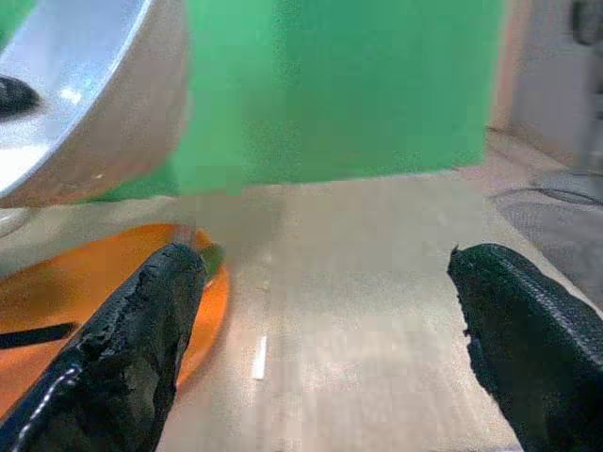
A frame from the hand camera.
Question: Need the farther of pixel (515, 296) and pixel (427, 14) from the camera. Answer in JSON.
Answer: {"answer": "pixel (427, 14)"}

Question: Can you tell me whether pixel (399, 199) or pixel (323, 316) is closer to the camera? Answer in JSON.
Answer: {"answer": "pixel (323, 316)"}

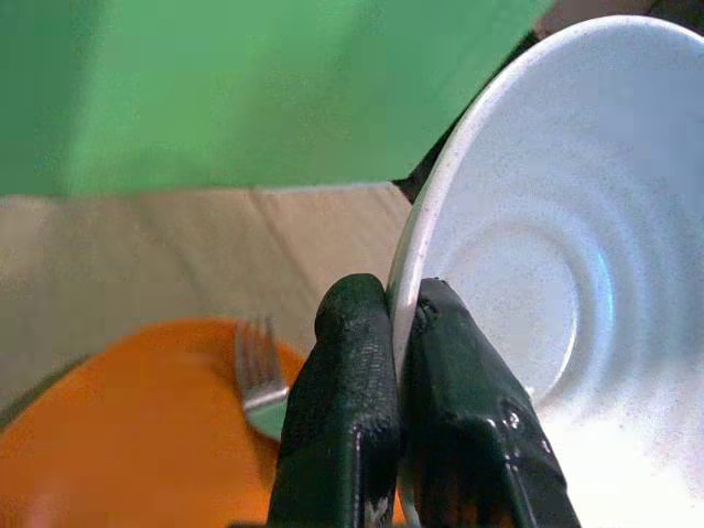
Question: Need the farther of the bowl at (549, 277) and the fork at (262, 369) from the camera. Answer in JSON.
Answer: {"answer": "fork"}

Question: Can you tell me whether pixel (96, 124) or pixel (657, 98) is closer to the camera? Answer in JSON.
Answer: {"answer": "pixel (657, 98)"}

